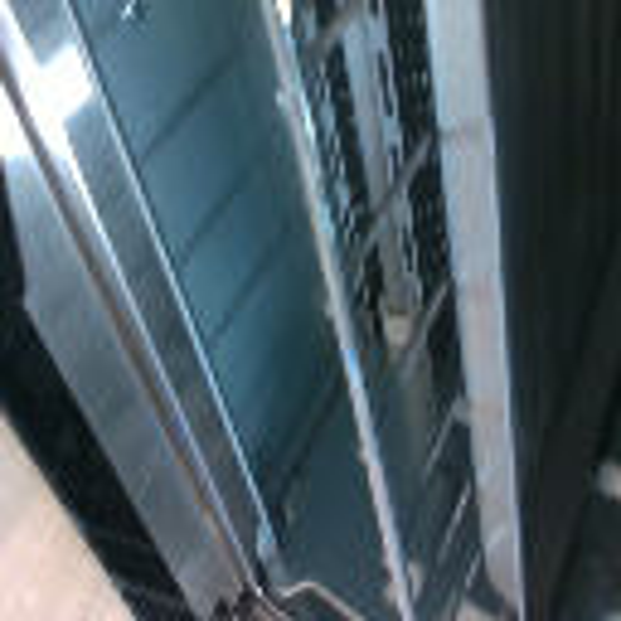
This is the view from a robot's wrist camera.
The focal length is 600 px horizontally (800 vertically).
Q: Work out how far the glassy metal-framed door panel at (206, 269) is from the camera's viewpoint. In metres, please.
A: 0.176
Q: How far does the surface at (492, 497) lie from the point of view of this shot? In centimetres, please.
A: 14.5
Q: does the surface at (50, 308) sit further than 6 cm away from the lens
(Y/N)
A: Y.
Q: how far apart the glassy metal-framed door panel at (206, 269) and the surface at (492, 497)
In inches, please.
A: 3.6
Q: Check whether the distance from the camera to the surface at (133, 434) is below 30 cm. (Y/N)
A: Y.
